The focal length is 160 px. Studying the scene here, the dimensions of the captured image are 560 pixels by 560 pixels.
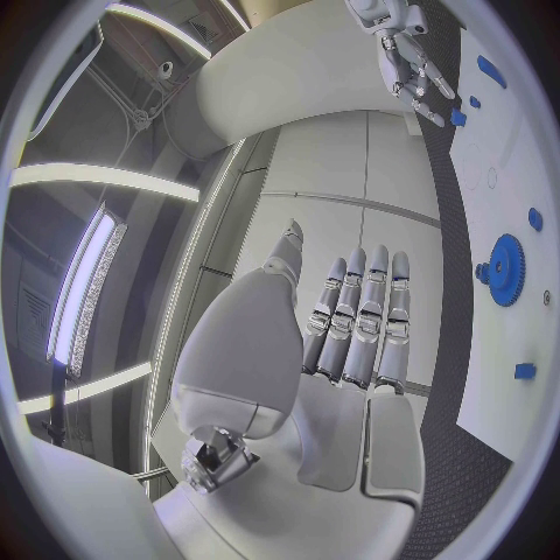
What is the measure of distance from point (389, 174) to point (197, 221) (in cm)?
175.9

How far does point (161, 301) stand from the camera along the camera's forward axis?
1223mm

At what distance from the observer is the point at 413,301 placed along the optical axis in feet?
2.25

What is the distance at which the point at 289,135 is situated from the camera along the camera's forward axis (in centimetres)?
138.2

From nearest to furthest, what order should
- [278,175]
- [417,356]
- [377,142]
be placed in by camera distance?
[417,356] → [377,142] → [278,175]

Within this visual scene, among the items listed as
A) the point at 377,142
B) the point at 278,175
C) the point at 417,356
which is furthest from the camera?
the point at 278,175

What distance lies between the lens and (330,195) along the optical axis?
103.4 centimetres

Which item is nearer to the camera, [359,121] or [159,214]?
[359,121]

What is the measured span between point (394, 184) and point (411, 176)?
143mm

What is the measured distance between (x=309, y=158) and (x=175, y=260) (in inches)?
57.55

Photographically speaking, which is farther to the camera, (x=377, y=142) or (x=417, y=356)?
(x=377, y=142)

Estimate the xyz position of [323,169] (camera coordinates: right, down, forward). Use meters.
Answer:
(0.317, -0.692, 1.110)

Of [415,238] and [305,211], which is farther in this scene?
[305,211]

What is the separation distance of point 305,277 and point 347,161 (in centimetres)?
78.9

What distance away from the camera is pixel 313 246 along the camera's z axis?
3.323 ft

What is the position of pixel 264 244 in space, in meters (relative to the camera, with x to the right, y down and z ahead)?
(-0.143, -0.223, 1.205)

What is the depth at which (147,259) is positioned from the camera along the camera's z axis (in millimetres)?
1261

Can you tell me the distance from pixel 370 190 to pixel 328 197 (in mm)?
294

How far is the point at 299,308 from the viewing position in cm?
94.8

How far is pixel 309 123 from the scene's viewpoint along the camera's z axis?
1.29m

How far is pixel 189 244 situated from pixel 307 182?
119.6cm

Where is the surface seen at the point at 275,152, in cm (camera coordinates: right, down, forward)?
(-7.0, -102.5, 140.0)

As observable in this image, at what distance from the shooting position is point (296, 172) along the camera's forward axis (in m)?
1.23
